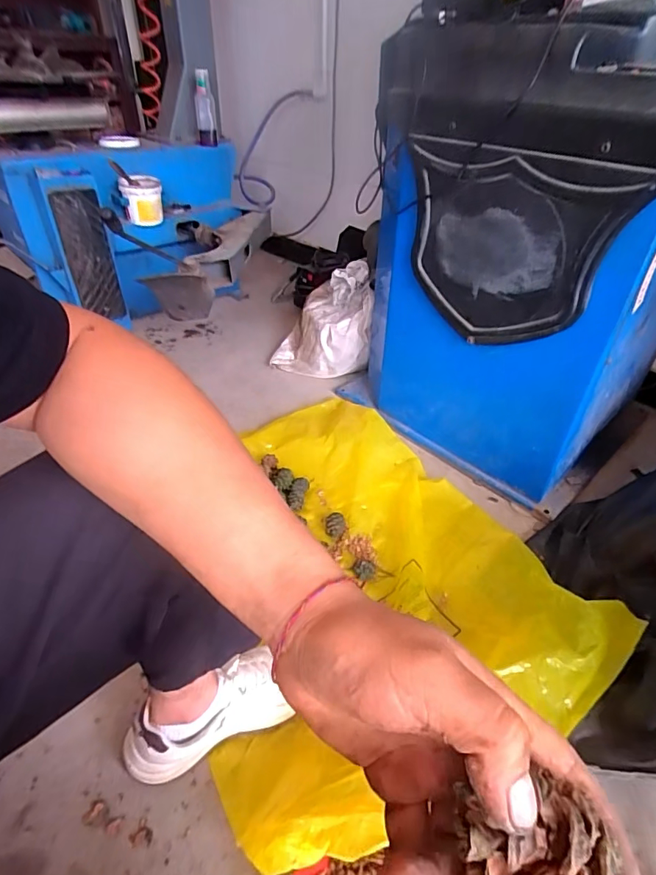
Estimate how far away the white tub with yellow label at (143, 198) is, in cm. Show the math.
Edges: (140, 175), (140, 227)
Physical size ≈ 15.9 cm
Size in the image = 227 - 175 = 52 px
Focal length ≈ 460 px
Distance = focal length × physical size / size in the image = 460 × 15.9 / 52 = 140.7 cm
